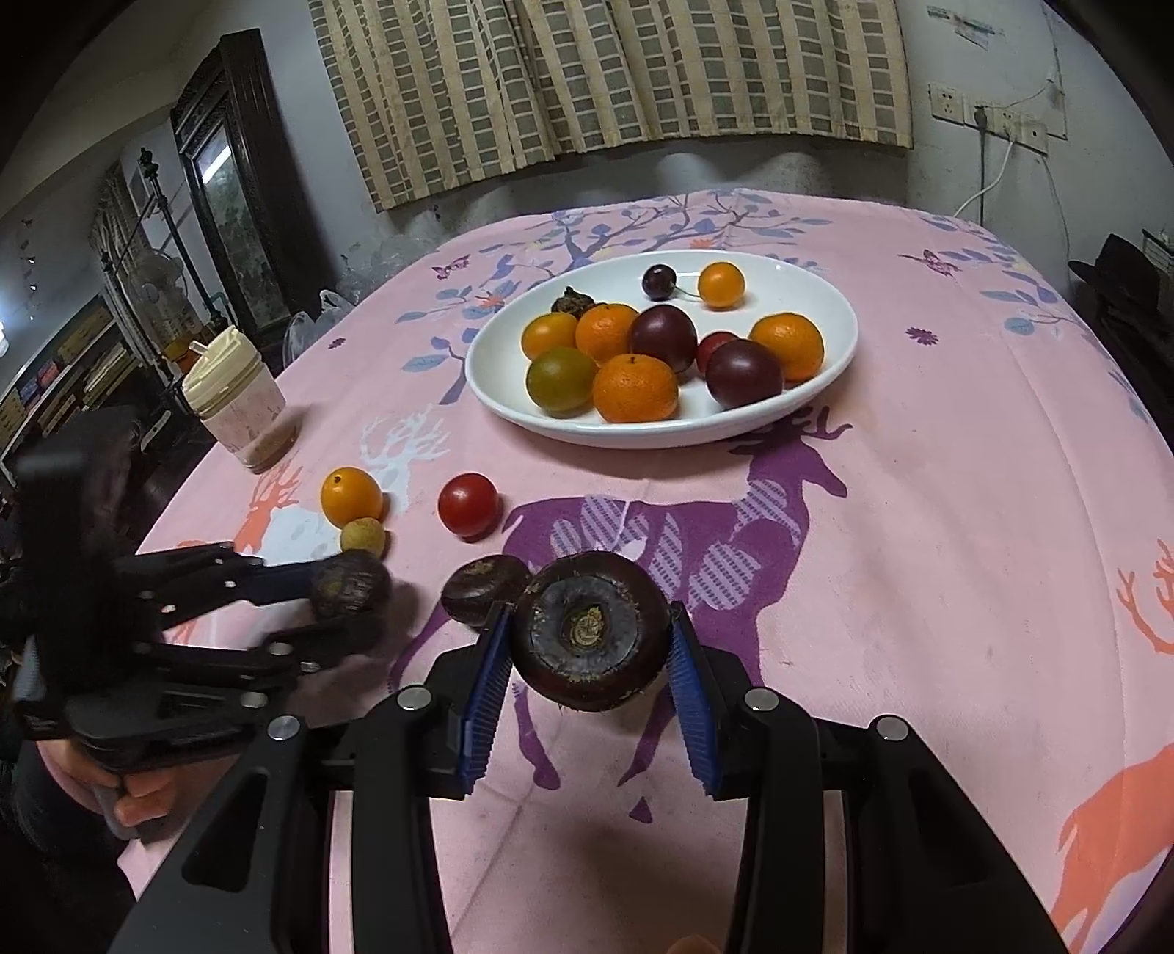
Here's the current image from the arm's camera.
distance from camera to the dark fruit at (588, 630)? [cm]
11.0

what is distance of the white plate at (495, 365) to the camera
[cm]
29.3

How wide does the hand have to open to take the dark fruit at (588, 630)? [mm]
42

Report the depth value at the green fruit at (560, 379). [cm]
23.7

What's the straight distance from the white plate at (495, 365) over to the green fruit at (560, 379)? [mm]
78

